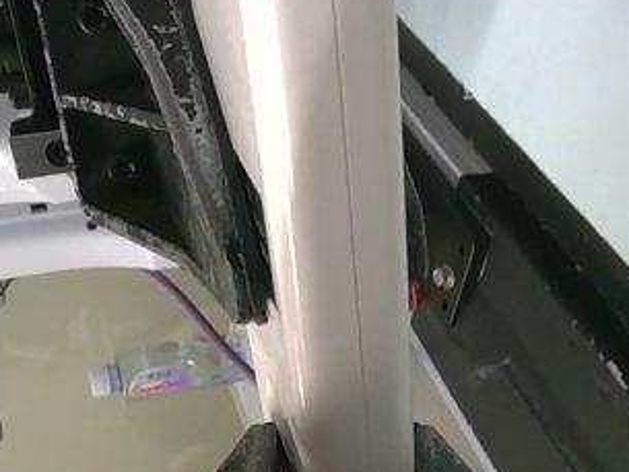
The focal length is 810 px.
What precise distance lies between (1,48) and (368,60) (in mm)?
182

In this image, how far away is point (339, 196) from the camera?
3.63 inches

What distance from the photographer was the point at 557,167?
0.368 meters

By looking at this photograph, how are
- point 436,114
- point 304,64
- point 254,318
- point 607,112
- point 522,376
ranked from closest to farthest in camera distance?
point 304,64 → point 254,318 → point 607,112 → point 522,376 → point 436,114

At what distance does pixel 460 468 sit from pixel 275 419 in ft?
0.121

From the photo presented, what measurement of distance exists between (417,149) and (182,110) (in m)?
0.367

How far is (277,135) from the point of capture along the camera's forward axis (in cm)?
8.9

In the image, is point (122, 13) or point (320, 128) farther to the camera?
point (122, 13)

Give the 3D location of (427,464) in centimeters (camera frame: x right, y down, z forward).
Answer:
(1.6, 3.3, 11.1)

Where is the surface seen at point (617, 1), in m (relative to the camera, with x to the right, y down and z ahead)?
(0.118, -0.091, 0.321)

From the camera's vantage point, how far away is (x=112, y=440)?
1.104m

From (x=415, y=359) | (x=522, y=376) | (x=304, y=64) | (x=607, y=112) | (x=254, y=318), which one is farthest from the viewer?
(x=415, y=359)

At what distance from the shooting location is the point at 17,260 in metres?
0.414

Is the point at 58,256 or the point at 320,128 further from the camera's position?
the point at 58,256

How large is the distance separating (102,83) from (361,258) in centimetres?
9.5

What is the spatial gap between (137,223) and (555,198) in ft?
0.874

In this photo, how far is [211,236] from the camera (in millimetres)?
117

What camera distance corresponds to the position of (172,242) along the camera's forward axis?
14.5 centimetres

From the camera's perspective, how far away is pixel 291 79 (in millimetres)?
86

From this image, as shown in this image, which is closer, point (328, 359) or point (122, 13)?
point (328, 359)

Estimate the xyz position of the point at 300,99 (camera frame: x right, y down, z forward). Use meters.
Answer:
(-0.001, -0.014, 0.087)

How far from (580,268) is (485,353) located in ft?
0.289

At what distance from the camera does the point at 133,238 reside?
0.525ft
